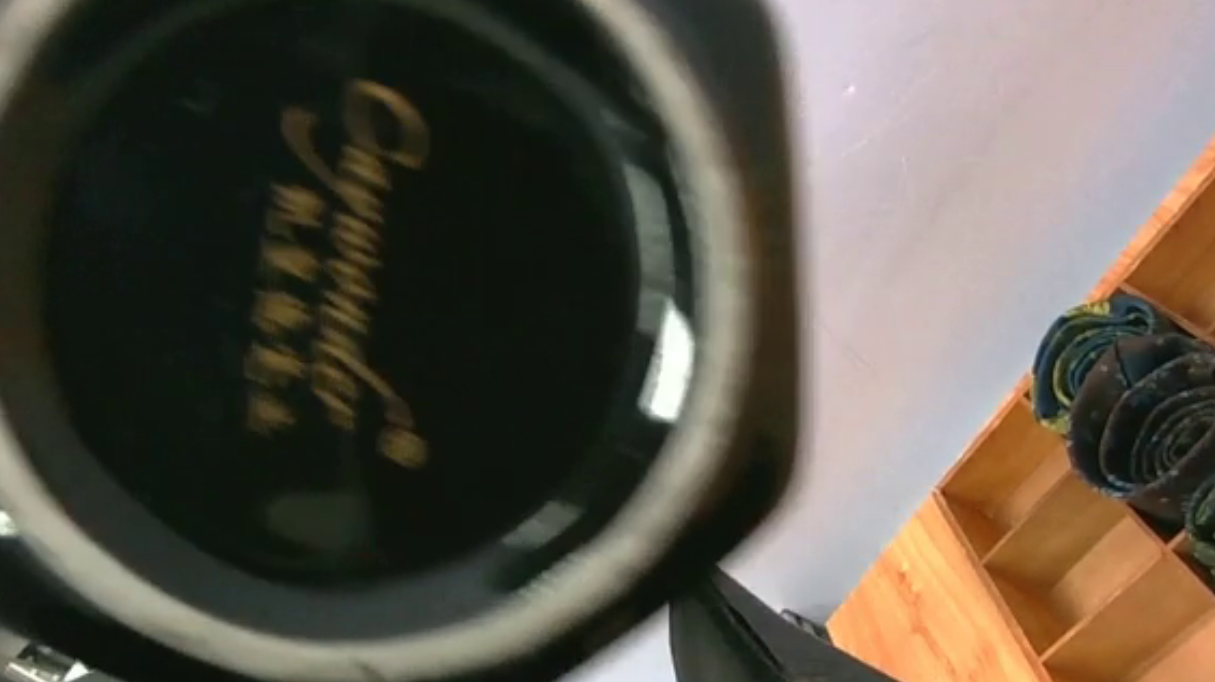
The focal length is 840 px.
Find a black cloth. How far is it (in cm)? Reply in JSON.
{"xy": [1155, 413], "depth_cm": 41.3}
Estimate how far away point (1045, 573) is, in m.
0.500
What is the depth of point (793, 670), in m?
0.091
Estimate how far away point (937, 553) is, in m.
0.624
